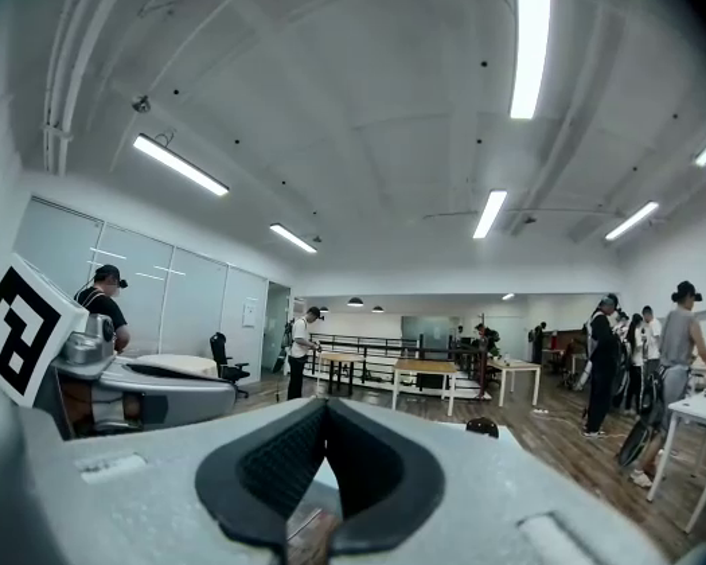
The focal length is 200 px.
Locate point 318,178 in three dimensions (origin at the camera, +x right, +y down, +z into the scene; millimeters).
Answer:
(-554, -1756, 3197)

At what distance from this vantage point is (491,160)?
2.46 metres

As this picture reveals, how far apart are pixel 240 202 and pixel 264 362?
3.71 metres

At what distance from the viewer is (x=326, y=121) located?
2.22 meters

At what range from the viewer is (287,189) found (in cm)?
340.3

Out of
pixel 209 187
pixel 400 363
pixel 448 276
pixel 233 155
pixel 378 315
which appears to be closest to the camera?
pixel 209 187

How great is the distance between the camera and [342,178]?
3.21 metres

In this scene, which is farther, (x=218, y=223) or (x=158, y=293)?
(x=218, y=223)

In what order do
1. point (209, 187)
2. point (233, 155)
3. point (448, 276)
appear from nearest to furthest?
point (209, 187) < point (233, 155) < point (448, 276)

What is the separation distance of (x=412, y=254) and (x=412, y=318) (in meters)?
3.02

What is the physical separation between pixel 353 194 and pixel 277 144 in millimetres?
1563

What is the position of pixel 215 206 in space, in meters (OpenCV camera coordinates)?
(-2.494, -1.461, 3.173)

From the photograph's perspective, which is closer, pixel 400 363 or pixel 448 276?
pixel 400 363

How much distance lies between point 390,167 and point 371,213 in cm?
124.0

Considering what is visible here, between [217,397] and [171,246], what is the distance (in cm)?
356.7

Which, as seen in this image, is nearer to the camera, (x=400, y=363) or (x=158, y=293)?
(x=158, y=293)

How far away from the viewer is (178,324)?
2.42 metres

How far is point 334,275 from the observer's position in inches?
202.40

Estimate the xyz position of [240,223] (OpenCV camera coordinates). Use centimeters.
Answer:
(-228.7, -124.1, 373.4)

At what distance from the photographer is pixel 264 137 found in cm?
234.2

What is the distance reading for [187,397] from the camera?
10.0 centimetres

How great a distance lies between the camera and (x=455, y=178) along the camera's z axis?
2962 mm

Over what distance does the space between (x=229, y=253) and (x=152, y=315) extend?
5.918ft
